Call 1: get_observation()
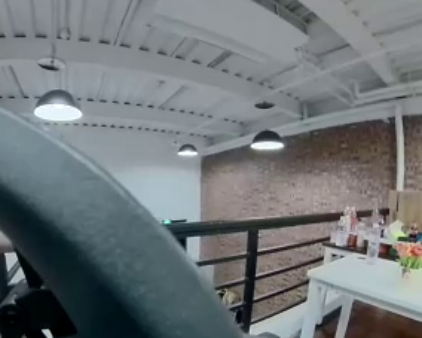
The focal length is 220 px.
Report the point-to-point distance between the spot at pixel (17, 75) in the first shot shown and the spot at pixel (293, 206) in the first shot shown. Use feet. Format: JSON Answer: {"estimate_ft": 17.8}
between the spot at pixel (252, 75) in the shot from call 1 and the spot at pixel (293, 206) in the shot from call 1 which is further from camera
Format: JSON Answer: {"estimate": "spot at pixel (293, 206) in the shot from call 1"}
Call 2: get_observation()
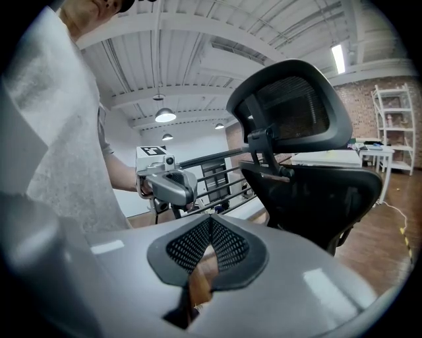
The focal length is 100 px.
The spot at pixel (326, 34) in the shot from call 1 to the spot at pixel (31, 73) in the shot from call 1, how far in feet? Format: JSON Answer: {"estimate_ft": 12.9}
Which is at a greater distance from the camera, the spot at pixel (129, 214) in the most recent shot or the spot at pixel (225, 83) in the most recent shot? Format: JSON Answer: {"estimate": "spot at pixel (129, 214) in the most recent shot"}
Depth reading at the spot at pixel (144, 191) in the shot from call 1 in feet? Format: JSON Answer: {"estimate_ft": 20.4}
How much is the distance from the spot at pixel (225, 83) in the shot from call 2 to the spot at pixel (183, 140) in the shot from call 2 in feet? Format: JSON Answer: {"estimate_ft": 13.3}
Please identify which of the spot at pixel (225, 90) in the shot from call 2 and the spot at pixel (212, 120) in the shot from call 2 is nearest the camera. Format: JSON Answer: {"estimate": "spot at pixel (225, 90) in the shot from call 2"}
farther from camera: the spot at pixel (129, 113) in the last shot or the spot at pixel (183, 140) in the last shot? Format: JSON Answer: {"estimate": "spot at pixel (183, 140) in the last shot"}
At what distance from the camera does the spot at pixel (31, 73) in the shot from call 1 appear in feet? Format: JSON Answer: {"estimate_ft": 8.9}
